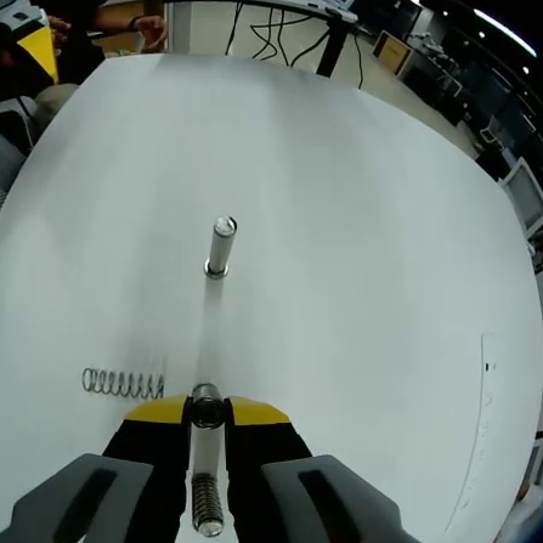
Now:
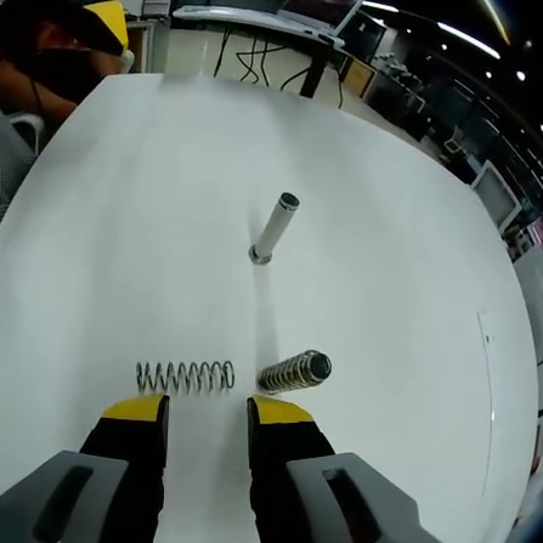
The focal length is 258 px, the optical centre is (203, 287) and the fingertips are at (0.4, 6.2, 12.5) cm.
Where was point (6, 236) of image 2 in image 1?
out of view
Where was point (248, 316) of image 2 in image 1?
[193, 333]
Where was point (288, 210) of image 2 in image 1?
[226, 238]
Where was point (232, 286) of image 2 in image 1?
[182, 300]
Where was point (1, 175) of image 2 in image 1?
out of view
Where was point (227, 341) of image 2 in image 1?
[168, 357]
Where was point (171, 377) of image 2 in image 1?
[115, 384]
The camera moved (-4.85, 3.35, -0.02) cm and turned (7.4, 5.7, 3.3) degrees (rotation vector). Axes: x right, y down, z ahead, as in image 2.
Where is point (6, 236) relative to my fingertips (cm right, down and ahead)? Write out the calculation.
Match in image 1: out of view, so can't triangulate
Depth by eye ≈ 16.4 cm
Right of the camera ≈ -16.2 cm
Down from the camera ≈ -4.2 cm
Offset = (right, down, depth) − fingertips = (-16.2, -4.2, 16.4) − (0.4, 6.2, 12.5) = (-16.6, -10.4, 3.9) cm
Between the fingers? no
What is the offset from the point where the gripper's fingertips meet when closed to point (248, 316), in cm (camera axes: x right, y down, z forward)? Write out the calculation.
Match in image 1: (193, 333)
Lens distortion: small
Corrected for the turn = (193, 333) rotated by (-7.4, -5.7, -3.3) degrees = (170, 370)
Parallax in x = 170 − 248 = -78 px
Pixels from centre = 170 − 203 = -33 px
Depth = (focal length × move right − pixels from centre × move ahead) ÷ parallax = (258 × (-4.85) − (-33) × (-0.02)) ÷ (-78) = (-1251.3 − 0.66) ÷ (-78) = -1251.96 ÷ (-78) = 16.1 cm
Right of the camera = (x − centre x) × depth ÷ focal length = (248 − 203) × 16.1 ÷ 258 = 2.8 cm
Down from the camera = (y − centre y) × depth ÷ focal length = (316 − 287) × 16.1 ÷ 258 = 1.8 cm
Offset = (right, down, depth) − fingertips = (2.8, 1.8, 16.1) − (0.4, 6.2, 12.5) = (2.4, -4.4, 3.6) cm
Between the fingers? no
